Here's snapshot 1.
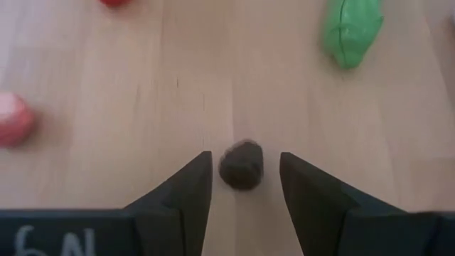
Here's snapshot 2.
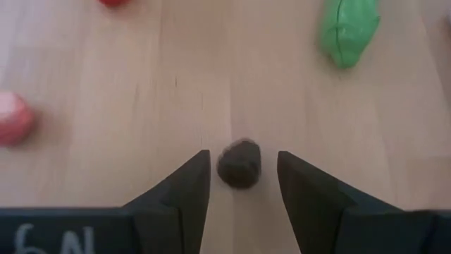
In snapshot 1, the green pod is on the right.
